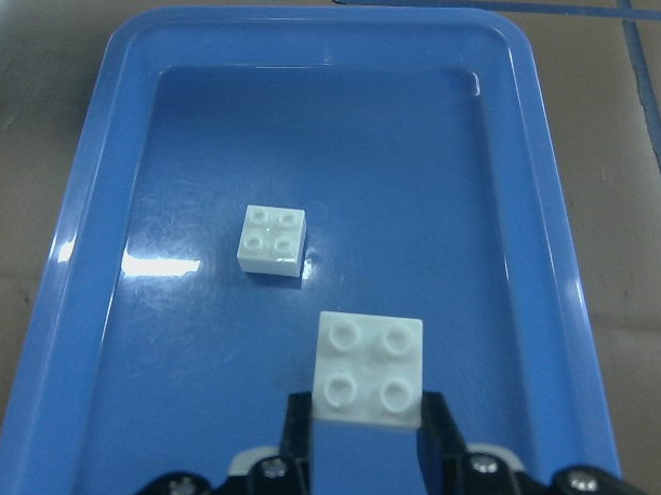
Which object, the spot at (167, 420) or the spot at (435, 472), has more distance to the camera? the spot at (167, 420)
Check whether the distance from the camera to the spot at (393, 26) exceeds 10 cm. yes
Distance from camera: which is greater, the spot at (377, 112) or the spot at (127, 310)? the spot at (377, 112)
Would the spot at (249, 291) be farther from the viewpoint than the spot at (405, 347)? yes
